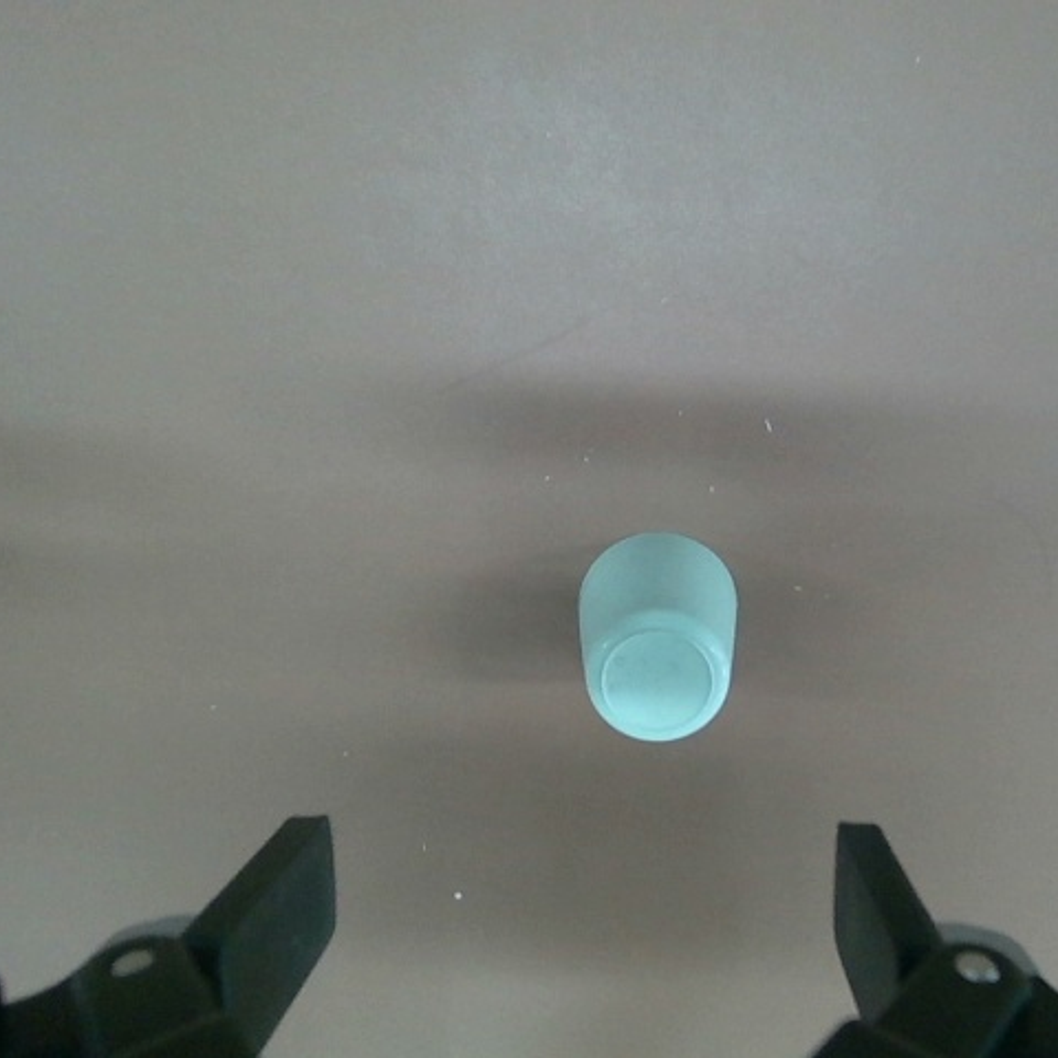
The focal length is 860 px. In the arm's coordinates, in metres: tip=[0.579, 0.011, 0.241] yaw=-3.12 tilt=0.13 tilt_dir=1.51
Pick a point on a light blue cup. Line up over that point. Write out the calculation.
Light blue cup: at (655, 596)
Going straight down, the gripper lands at: (625, 535)
Offset right in the image: about 0.014 m
Offset up in the image: about -0.009 m
Image right, in the arm's axes = (cos(yaw), sin(yaw)) = (cos(-3.12), sin(-3.12)) = (-1.000, -0.022)
Image up, in the arm's axes = (-sin(yaw), cos(yaw)) = (0.022, -1.000)
Move = offset right * image right + offset up * image up = 0.014 * (-1.000, -0.022) + (-0.009) * (0.022, -1.000) = (-0.014, 0.009) m
New position = tip + move = (0.579, 0.011) + (-0.014, 0.009) = (0.565, 0.020) m
Distance to move = sqrt((-0.014)^2 + 0.009^2) = 0.017 m
Lined up to begin with (within 0.02 m)? 0.017 < 0.02, so yes
